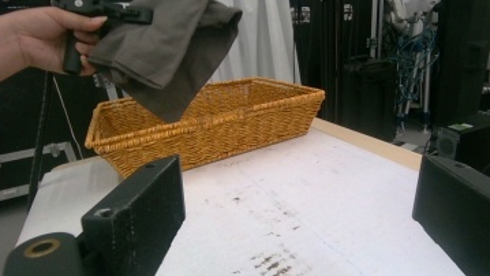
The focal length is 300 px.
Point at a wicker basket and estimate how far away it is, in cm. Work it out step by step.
Pixel: (246, 114)
Edges: (86, 146), (320, 104)
Size in the image = √((320 - 86)² + (146 - 104)²) = 238 px
True size ≈ 39.3 cm
Distance = focal length · true size / size in the image = 300 · 39.3 / 238 = 49.5 cm
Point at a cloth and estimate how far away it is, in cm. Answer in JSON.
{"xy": [160, 58], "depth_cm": 41.8}
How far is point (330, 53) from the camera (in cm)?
139.5
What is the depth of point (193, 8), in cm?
43.0
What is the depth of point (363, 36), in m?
2.312
